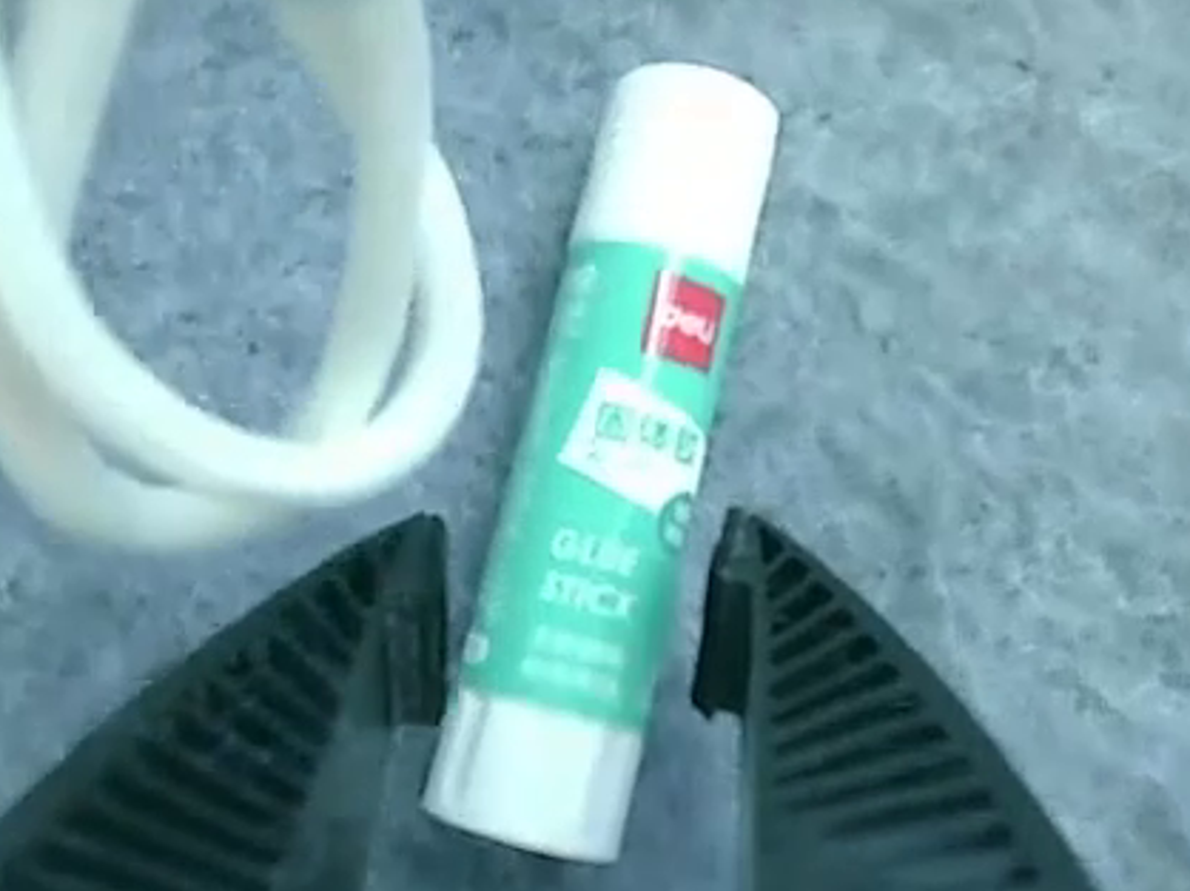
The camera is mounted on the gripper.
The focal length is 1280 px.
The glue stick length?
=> 8.3 centimeters
